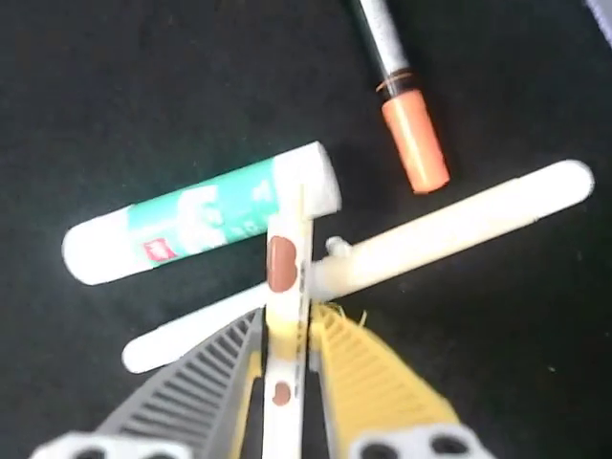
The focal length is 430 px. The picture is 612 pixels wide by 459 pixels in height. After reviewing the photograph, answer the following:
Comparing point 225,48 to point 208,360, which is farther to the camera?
point 225,48

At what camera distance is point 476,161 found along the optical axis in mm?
133

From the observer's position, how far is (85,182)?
0.521ft

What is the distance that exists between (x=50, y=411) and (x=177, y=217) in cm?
10.4

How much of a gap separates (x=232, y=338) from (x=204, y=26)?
100 mm

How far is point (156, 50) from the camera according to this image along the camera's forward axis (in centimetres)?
14.7

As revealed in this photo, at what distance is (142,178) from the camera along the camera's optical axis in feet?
0.505

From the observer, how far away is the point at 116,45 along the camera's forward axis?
5.93 inches

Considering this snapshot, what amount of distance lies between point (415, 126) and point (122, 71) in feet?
0.331

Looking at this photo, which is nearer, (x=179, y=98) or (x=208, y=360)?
(x=208, y=360)

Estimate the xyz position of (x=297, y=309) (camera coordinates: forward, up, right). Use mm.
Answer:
(118, -23, 1)

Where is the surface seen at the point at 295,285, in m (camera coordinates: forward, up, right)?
(0.117, -0.016, 0.000)

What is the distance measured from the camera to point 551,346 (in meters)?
0.136

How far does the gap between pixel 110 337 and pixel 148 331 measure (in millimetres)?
16

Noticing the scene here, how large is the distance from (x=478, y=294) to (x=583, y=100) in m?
0.064

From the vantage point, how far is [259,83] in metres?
0.141

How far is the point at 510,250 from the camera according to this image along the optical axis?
135mm

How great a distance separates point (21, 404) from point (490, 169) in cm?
19.6

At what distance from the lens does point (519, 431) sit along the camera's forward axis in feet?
0.451

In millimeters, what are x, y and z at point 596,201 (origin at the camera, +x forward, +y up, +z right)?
(128, 7, 89)
